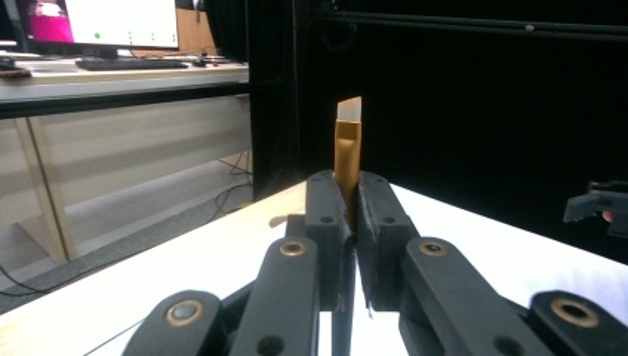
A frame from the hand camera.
How far into the scene is the spot at pixel (378, 166), counting from the camera in metres? Leave out the unit.
Answer: 1.502
depth from camera for the spot at pixel (482, 61)
Give it in metres. Leave out the unit.
Answer: 1.097
Distance of the spot at pixel (157, 147) from the lens in metres? Leave out the unit.
Answer: 1.550
What depth would a depth sensor at the camera report for the spot at pixel (172, 89) in metres? Leave out the unit.
Answer: 1.077
Please tell me the depth of the spot at pixel (412, 21) as seen from the camera. Give it in metres. Leave out the unit.
Answer: 1.192
